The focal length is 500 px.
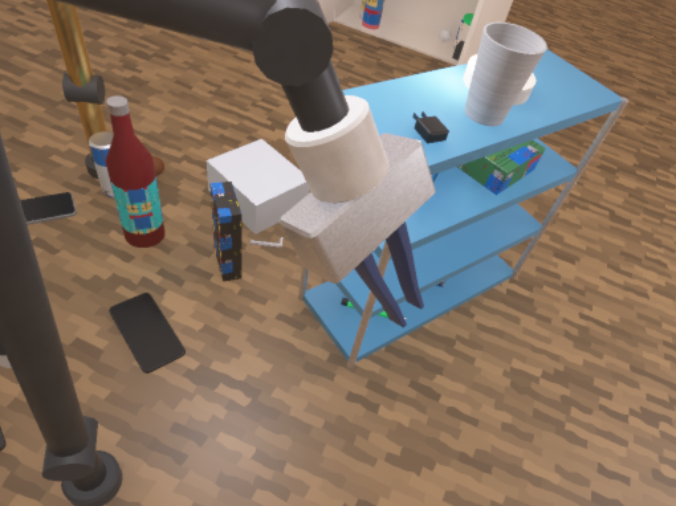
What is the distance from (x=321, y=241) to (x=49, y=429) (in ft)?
1.203

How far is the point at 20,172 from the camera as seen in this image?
109.3 centimetres

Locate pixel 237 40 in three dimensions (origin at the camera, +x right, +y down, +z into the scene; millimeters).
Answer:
(-62, -133, 319)

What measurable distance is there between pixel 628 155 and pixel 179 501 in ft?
4.997

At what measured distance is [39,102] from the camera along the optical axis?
1259 millimetres

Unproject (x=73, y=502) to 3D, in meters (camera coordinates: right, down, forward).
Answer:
(-0.345, 0.327, 0.665)

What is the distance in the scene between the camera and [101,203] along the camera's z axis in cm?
106.7

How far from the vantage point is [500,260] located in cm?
109.7

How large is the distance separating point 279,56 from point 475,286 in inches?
31.38

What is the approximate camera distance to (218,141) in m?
1.261

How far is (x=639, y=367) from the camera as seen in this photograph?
97.4cm

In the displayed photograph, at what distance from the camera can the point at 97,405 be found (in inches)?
30.88

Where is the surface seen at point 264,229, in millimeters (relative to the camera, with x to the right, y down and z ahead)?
(-156, -49, 1081)

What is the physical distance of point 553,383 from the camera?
36.29 inches

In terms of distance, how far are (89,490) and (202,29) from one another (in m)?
0.632

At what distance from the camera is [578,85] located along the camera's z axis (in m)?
0.774
